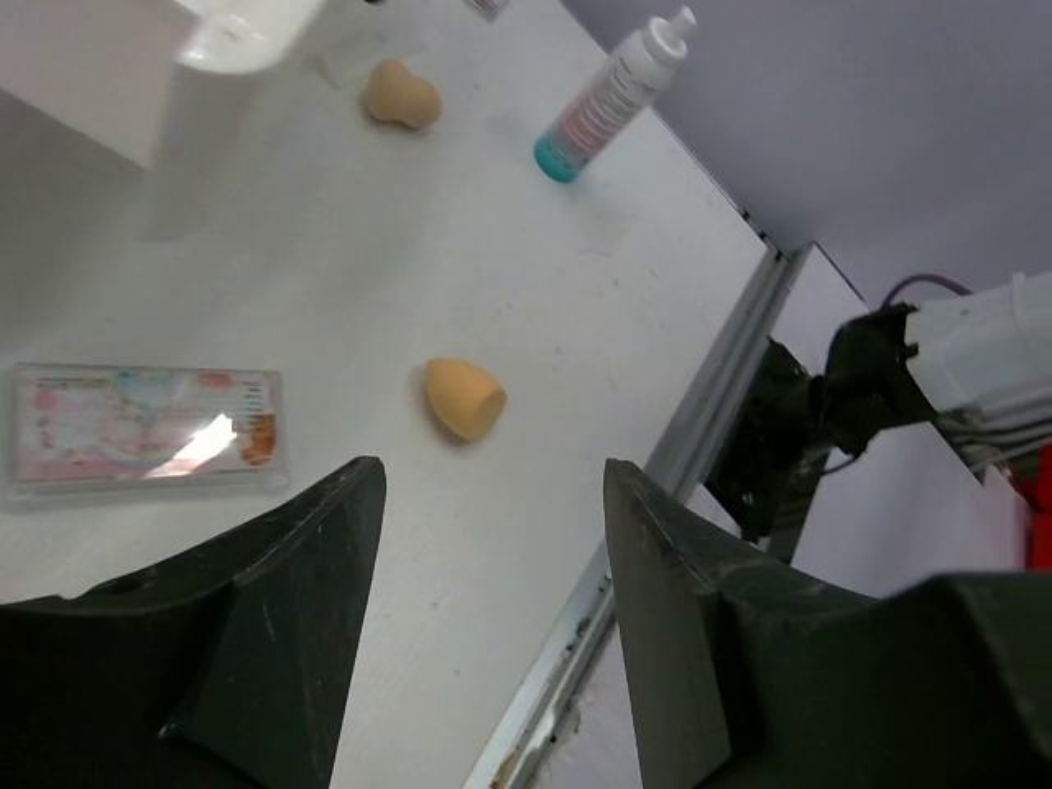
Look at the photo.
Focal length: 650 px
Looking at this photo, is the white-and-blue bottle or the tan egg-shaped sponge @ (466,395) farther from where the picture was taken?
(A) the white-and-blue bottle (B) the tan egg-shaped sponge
(A)
